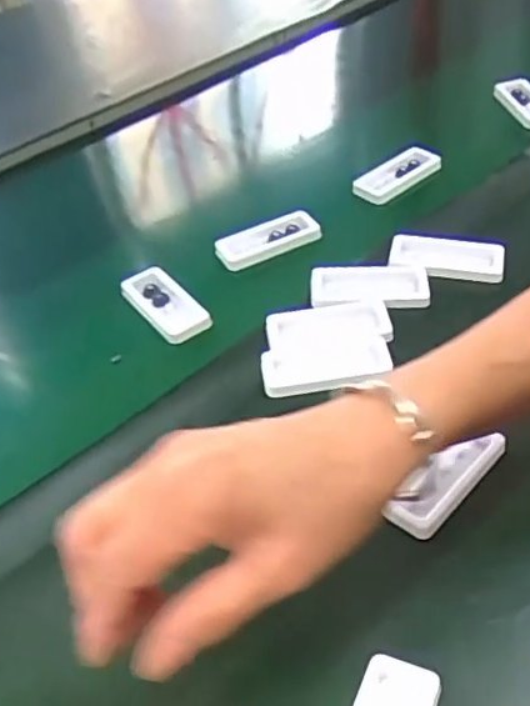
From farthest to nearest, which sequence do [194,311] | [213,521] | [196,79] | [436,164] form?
1. [196,79]
2. [436,164]
3. [194,311]
4. [213,521]

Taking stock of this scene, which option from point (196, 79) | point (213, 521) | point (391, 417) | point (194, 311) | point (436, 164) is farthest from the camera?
point (196, 79)

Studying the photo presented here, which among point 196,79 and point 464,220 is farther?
point 196,79

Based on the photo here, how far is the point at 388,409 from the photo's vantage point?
0.848 feet

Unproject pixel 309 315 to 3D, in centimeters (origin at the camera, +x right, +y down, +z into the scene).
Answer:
(3.3, -2.6, 51.1)

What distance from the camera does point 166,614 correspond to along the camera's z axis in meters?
0.240

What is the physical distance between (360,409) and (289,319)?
252 millimetres

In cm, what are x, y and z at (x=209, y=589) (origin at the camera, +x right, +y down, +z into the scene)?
(-1.9, 8.3, 24.0)

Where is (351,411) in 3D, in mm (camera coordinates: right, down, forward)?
(33, 22, 260)

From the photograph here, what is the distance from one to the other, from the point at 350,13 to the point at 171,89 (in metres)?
0.313

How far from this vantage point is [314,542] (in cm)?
23.8

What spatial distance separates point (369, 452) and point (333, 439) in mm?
14

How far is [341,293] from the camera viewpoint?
1.731ft

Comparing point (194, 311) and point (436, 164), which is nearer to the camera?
point (194, 311)

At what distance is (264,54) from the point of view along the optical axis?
0.893 meters

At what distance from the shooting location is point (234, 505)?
22.7 cm

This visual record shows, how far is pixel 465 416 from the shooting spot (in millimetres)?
271

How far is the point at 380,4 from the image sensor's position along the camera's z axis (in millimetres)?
1010

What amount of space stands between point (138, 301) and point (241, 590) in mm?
381

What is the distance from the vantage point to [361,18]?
1018mm

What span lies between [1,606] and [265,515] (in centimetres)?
24.8
